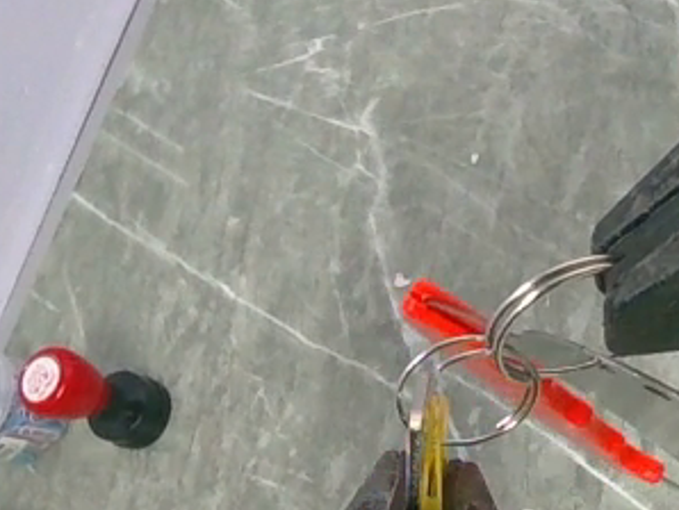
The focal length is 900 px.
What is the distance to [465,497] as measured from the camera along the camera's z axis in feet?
0.38

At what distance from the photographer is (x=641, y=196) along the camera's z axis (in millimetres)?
102

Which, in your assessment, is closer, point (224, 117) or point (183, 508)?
point (183, 508)

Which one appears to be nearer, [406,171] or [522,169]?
[522,169]

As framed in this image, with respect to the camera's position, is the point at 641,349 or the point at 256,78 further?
the point at 256,78

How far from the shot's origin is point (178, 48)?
2.041 feet

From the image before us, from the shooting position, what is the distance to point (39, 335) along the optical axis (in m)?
0.58

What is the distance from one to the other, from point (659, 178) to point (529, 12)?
0.43 metres

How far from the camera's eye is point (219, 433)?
486 millimetres

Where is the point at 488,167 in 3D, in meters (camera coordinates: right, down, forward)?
(0.079, -0.046, 0.474)

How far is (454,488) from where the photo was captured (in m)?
0.12

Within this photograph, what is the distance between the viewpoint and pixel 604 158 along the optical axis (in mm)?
444

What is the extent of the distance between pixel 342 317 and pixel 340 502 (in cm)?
9.8

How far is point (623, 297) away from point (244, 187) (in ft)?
1.50

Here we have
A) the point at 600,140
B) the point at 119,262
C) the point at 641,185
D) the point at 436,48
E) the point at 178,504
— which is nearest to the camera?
the point at 641,185

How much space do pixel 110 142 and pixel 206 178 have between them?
8.9 cm

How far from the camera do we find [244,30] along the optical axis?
600 mm

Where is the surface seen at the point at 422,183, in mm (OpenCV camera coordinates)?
(46, -38, 490)

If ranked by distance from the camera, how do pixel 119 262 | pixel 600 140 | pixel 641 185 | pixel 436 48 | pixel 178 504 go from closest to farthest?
pixel 641 185, pixel 600 140, pixel 178 504, pixel 436 48, pixel 119 262

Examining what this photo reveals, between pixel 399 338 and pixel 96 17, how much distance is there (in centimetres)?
34.1

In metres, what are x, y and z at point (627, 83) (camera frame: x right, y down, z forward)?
(0.148, -0.089, 0.455)

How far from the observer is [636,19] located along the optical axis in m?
0.47
